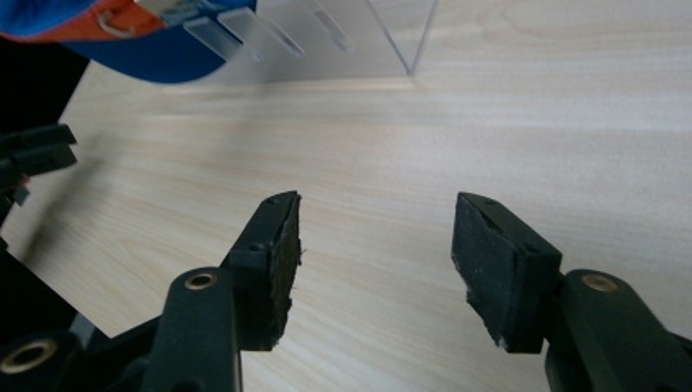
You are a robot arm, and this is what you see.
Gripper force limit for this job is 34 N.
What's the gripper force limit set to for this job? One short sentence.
The gripper force limit is 34 N.
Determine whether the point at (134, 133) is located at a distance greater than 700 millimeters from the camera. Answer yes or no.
No
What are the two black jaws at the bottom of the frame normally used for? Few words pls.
gripping and holding objects
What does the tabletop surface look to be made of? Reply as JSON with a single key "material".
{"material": "wood or wood-look laminate"}
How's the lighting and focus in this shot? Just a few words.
dim, slightly soft and grainy
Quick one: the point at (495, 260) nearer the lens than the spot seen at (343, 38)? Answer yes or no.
Yes
